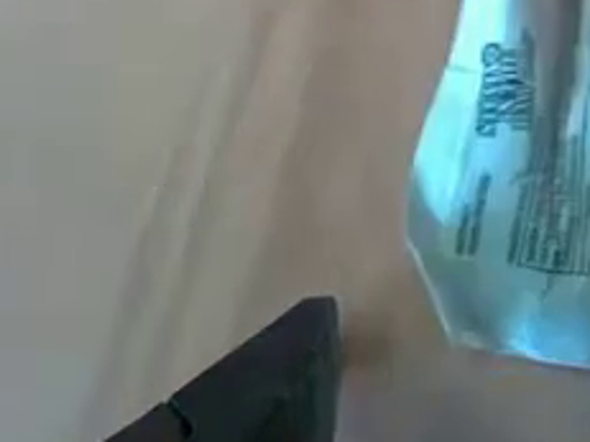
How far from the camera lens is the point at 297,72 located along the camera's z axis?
0.120 metres

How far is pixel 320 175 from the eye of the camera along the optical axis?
11.7cm

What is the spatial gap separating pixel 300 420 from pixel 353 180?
0.139 ft

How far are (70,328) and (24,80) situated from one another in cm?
3.6

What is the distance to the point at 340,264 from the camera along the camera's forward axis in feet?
0.373

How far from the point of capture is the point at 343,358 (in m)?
0.111

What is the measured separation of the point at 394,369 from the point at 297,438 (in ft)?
0.101

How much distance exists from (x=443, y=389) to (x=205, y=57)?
58 mm

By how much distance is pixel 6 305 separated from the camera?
11.8 centimetres

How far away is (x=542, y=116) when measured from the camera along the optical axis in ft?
0.362

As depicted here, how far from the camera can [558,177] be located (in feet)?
0.359

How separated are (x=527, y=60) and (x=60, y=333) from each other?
7.4 centimetres

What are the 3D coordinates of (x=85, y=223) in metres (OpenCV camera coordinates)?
(-0.028, 0.000, 0.119)

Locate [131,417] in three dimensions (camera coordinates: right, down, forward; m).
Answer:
(-0.021, 0.026, 0.113)

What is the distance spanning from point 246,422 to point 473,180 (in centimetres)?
5.1

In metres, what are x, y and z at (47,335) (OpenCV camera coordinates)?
(-0.032, 0.015, 0.116)

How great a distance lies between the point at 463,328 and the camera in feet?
0.358

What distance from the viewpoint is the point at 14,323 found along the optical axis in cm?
11.7
